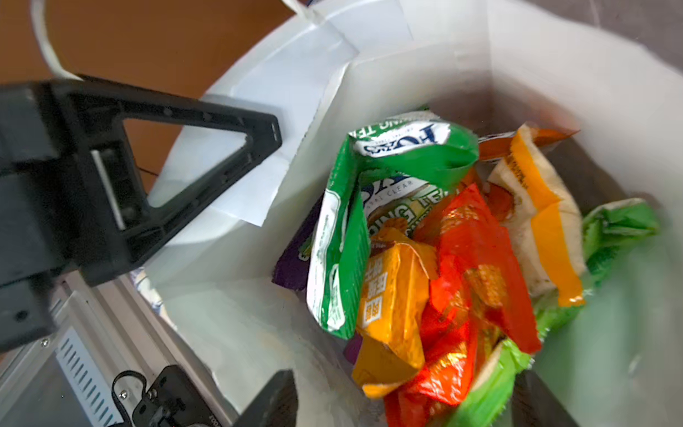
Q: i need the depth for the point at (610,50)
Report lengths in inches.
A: approx. 4.3 in
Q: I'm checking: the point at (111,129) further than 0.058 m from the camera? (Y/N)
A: Y
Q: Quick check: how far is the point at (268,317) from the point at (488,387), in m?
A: approx. 0.119 m
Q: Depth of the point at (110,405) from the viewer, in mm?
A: approx. 513 mm
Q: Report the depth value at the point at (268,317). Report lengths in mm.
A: approx. 218 mm
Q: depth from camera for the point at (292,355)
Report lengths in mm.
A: approx. 198 mm
